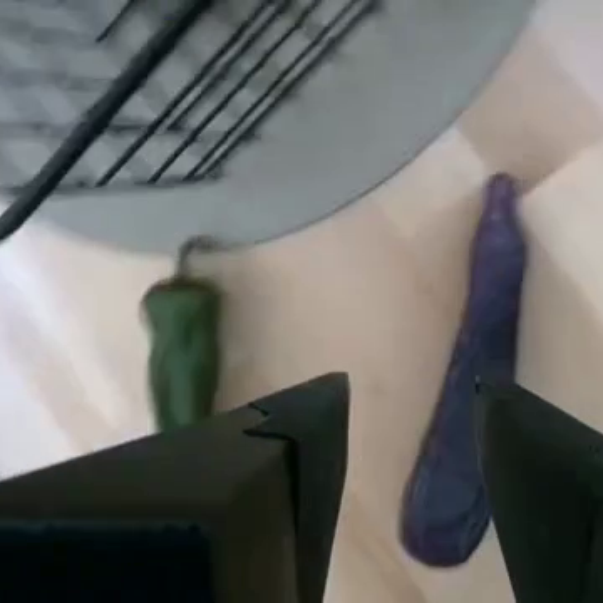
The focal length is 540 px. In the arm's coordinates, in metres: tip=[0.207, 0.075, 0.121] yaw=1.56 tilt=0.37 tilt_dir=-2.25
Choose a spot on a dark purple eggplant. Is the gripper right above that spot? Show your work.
Dark purple eggplant: at (498, 260)
Going straight down, the gripper lands at: (471, 307)
Offset right in the picture ≈ 0.010 m
Offset up in the picture ≈ 0.019 m
Picture right, in the arm's axes = (cos(yaw), sin(yaw)) = (cos(1.56), sin(1.56)) = (0.011, 1.000)
Picture up, in the arm's axes = (-sin(yaw), cos(yaw)) = (-1.000, 0.011)
Move = offset right × picture right + offset up × picture up = 0.010 × (0.011, 1.000) + 0.019 × (-1.000, 0.011) = (-0.019, 0.010) m
Goal = tip + move = (0.207, 0.075) + (-0.019, 0.010) = (0.188, 0.085) m
Distance to move = √((-0.019)² + 0.010²) = 0.021 m
Lined up (within 0.02 m)? 0.021 ≥ 0.02, so no
